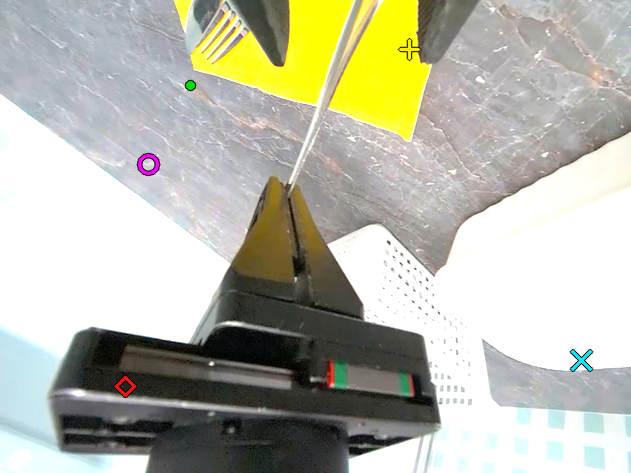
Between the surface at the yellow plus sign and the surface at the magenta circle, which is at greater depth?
the surface at the magenta circle
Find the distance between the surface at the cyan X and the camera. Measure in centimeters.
28.6 centimeters
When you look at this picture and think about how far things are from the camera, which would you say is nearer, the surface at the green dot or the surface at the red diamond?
the surface at the red diamond
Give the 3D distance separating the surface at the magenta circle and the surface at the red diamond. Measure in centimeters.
45.7 centimeters
